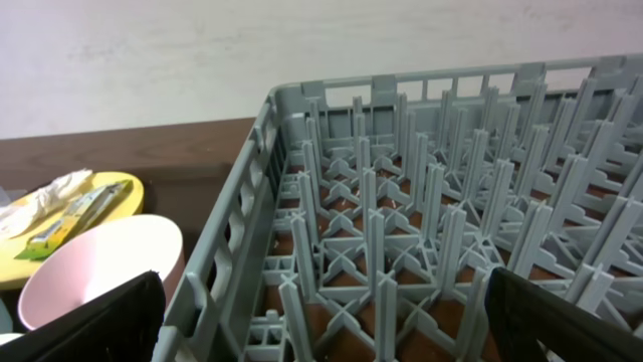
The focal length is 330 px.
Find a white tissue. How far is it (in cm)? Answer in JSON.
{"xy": [52, 196], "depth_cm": 39.8}
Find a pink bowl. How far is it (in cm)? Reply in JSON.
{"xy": [133, 245], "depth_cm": 30.7}
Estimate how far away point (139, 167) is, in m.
0.489
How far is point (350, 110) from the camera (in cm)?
45.6
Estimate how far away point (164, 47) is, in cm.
54.2
